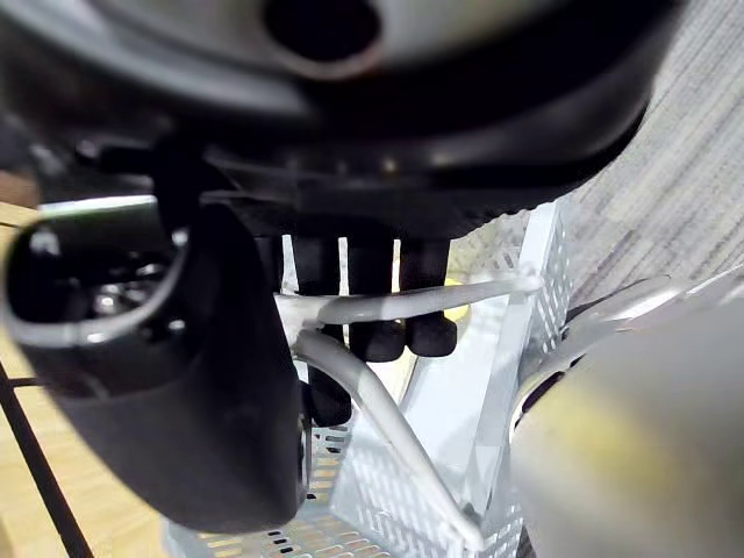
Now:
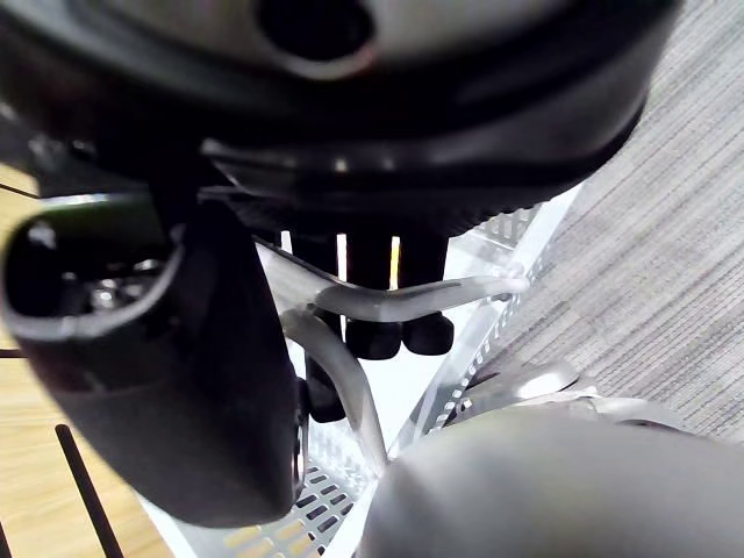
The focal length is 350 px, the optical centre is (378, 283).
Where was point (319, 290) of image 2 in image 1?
moved
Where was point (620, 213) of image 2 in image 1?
[673, 124]
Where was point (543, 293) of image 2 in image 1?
[605, 227]
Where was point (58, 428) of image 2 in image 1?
hidden
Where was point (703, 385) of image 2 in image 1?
out of view
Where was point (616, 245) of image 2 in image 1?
[678, 159]
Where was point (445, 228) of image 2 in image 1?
on the gripper
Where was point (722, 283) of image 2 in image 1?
out of view
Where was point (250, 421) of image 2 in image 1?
on the gripper
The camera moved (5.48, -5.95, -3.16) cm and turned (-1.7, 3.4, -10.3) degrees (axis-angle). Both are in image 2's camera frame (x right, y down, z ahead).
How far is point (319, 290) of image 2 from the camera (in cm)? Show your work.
In image 1: it moved, so can't triangulate
Depth ≈ 9.0 cm
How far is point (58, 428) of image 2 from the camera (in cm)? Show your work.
In image 1: hidden, so can't triangulate
Depth ≈ 41.0 cm
